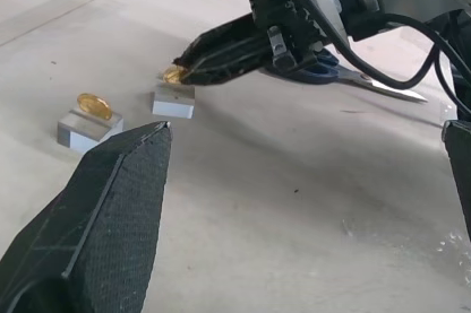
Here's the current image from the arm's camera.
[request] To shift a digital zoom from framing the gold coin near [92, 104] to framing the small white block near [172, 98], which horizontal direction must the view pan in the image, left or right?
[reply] Right.
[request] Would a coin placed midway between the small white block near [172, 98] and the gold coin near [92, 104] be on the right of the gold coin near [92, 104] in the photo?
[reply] Yes.
